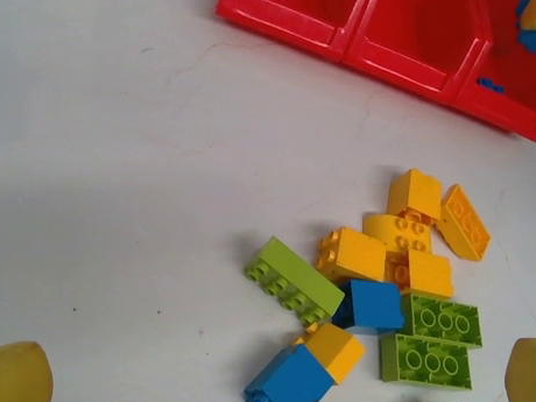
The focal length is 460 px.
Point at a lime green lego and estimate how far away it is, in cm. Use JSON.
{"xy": [286, 276], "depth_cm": 30.1}
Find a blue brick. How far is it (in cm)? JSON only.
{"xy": [290, 386], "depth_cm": 27.0}
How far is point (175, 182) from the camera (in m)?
0.333
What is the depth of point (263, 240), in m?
0.340
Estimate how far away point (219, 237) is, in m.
0.328
